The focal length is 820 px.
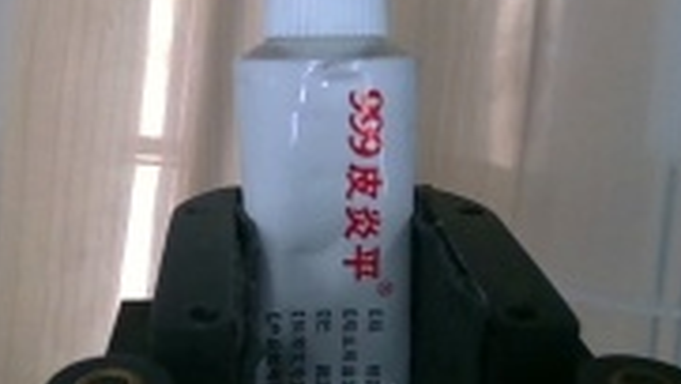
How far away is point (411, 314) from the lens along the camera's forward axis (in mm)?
105

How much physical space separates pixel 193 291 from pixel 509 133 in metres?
0.183

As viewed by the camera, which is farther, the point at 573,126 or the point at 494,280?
the point at 573,126

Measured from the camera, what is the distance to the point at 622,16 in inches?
10.01

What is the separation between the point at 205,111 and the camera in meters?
0.243

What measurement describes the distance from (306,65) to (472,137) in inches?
6.36

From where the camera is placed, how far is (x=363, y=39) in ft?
0.328

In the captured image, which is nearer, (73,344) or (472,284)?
(472,284)

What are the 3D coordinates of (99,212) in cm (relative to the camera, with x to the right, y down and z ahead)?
(-7.3, 0.6, 24.1)

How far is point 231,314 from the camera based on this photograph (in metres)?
0.077

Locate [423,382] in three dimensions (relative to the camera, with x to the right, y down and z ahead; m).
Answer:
(0.009, 0.022, 0.097)

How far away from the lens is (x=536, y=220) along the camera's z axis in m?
0.252

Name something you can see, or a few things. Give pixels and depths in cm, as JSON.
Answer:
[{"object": "white ointment tube", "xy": [321, 227], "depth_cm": 9.6}]

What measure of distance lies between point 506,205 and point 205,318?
18.4cm

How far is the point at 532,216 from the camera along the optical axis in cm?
25.2

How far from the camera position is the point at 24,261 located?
0.784 ft

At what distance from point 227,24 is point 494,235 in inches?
6.54
